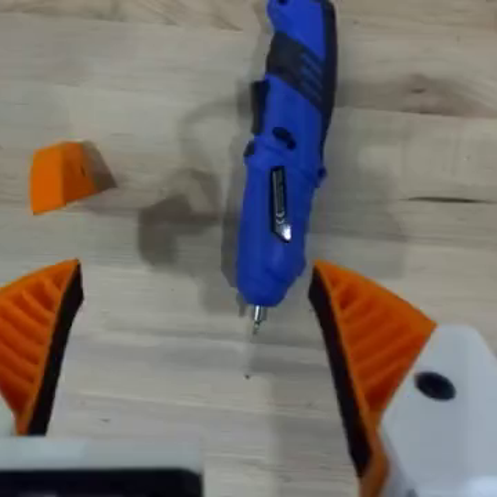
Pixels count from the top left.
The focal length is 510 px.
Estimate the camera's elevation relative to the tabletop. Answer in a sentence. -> It's 375 millimetres up.
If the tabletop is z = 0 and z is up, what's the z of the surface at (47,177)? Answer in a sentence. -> Its height is 74 millimetres.
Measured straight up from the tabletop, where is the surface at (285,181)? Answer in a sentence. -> It's 44 millimetres up.
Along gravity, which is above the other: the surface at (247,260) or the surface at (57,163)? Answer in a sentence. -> The surface at (57,163) is higher.
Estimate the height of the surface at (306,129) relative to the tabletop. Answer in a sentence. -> It's 39 millimetres up.
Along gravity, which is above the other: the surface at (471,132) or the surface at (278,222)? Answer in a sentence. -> It's the surface at (278,222).
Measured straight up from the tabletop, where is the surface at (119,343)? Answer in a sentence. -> Its height is 0 millimetres.
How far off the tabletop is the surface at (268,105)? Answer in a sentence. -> Its height is 33 millimetres.
